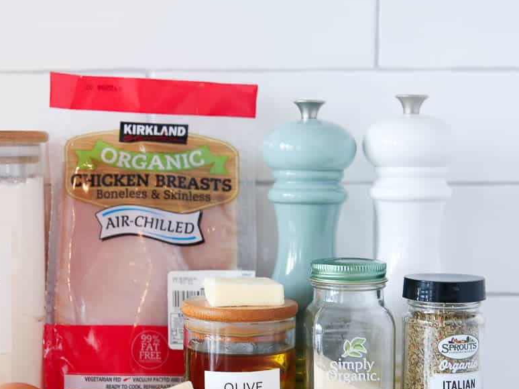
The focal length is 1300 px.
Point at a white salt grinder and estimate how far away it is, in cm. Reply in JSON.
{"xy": [408, 199], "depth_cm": 76.7}
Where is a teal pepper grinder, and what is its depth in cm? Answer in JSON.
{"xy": [306, 211], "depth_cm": 78.5}
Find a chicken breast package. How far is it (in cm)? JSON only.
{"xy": [141, 231], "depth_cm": 81.1}
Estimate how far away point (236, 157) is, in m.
0.819
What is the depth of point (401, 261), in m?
0.772
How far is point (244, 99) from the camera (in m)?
0.818
